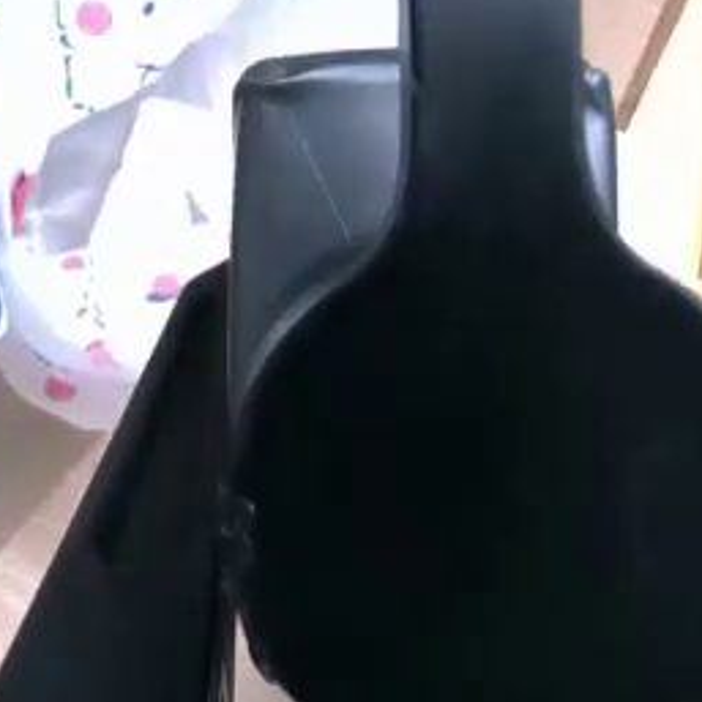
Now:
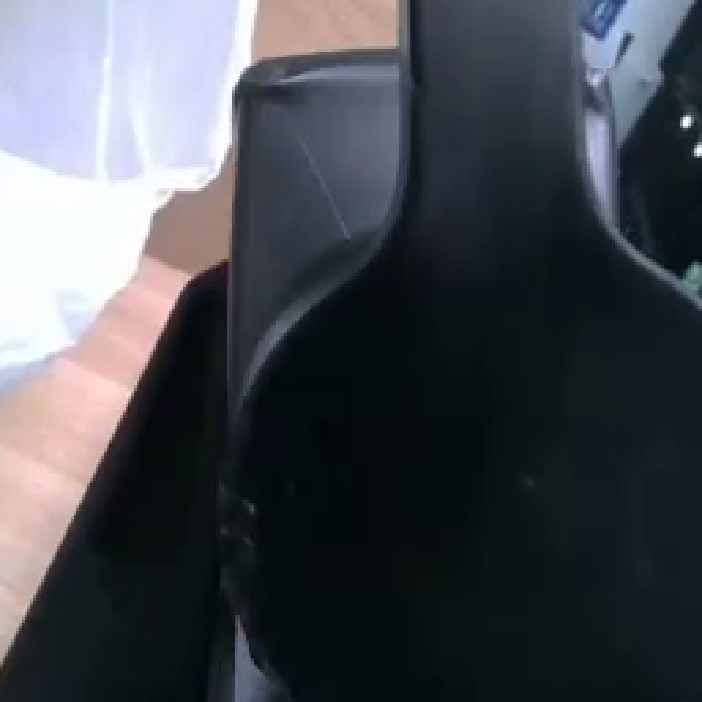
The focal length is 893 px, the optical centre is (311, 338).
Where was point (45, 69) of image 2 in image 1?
[287, 52]
